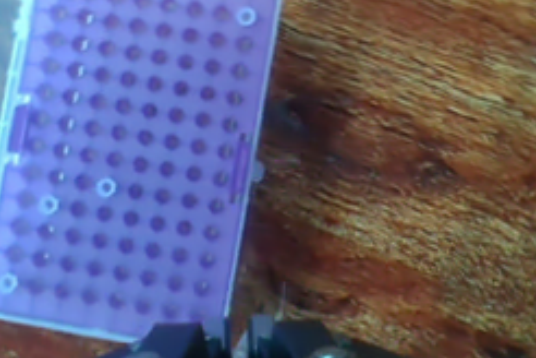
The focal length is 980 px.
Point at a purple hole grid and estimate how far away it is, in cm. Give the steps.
Location: (144, 64)
Endpoints: (12, 131), (250, 172)
Size in pixels = √((250 - 12)² + (172 - 131)²) = 242 px
Physical size ≈ 8.0 cm
Depth = focal length × physical size / size in pixels = 980 × 8.0 / 242 = 32.4 cm
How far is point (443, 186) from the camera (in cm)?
36.3
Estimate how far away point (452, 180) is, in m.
0.363
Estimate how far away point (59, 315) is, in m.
0.321
